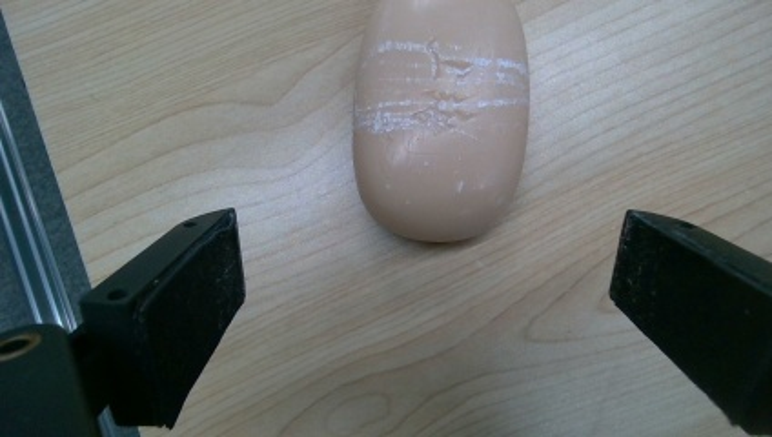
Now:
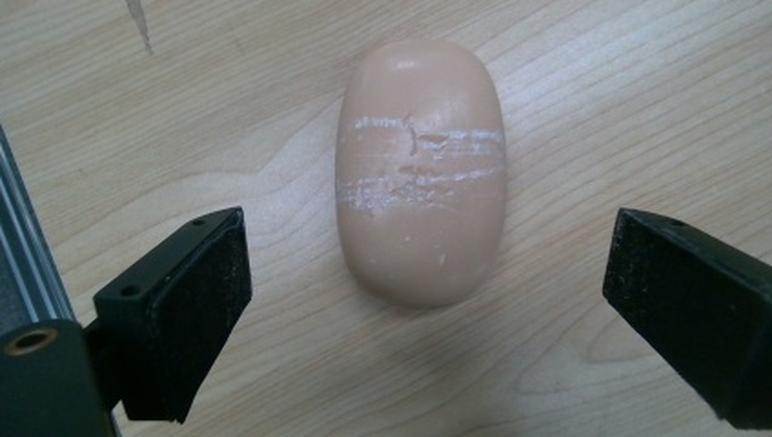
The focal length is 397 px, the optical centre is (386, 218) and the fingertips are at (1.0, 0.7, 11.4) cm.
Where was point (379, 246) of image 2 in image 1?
[396, 171]
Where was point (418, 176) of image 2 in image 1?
[440, 101]
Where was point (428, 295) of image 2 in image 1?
[444, 226]
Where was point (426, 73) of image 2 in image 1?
[453, 2]
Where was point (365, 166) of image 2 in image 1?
[386, 90]
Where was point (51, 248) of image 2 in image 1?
[57, 173]
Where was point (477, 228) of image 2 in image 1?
[497, 157]
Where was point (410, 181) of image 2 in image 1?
[432, 105]
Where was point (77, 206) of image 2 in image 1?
[86, 132]
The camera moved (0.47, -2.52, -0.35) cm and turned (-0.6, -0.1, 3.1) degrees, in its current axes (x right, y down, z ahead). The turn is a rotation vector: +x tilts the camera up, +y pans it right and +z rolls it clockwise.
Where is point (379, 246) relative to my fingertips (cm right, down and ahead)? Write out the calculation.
Match in image 1: (396, 171)
Lens distortion: small
With the camera's turn undone = (396, 171) rotated by (0.6, 0.1, -3.1) degrees = (394, 166)
Parallax in y = 166 - 246 = -80 px
Pixels from centre = 166 - 218 = -52 px
Depth = (focal length * move down - pixels from centre * move ahead) / parallax = (397 * (-2.52) - (-52) * (-0.35)) / (-80) = (-1000.44 - 18.2) / (-80) = -1018.64 / (-80) = 12.7 cm
Right of the camera = (x - centre x) * depth / focal length = (379 - 386) * 12.7 / 397 = -0.2 cm
Down from the camera = (y - centre y) * depth / focal length = (246 - 218) * 12.7 / 397 = 0.9 cm
From the fingertips = (right, down, depth) - fingertips = (-0.2, 0.9, 12.7) - (1.0, 0.7, 11.4) = (-1.2, 0.2, 1.3) cm
Would closing now pinch that exact spot? maybe
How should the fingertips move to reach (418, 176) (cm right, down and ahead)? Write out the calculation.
Match in image 1: (440, 101)
Lens distortion: small
With the camera's turn undone = (440, 101) rotated by (0.6, 0.1, -3.1) degrees = (434, 94)
Parallax in y = 94 - 176 = -82 px
Pixels from centre = 94 - 218 = -124 px
Depth = (focal length * move down - pixels from centre * move ahead) / parallax = (397 * (-2.52) - (-124) * (-0.35)) / (-82) = (-1000.44 - 43.4) / (-82) = -1043.84 / (-82) = 12.7 cm
Right of the camera = (x - centre x) * depth / focal length = (418 - 386) * 12.7 / 397 = 1.0 cm
Down from the camera = (y - centre y) * depth / focal length = (176 - 218) * 12.7 / 397 = -1.3 cm
From the fingertips = (right, down, depth) - fingertips = (1.0, -1.3, 12.7) - (1.0, 0.7, 11.4) = (0.0, -2.0, 1.3) cm
Would closing now pinch that exact spot? no
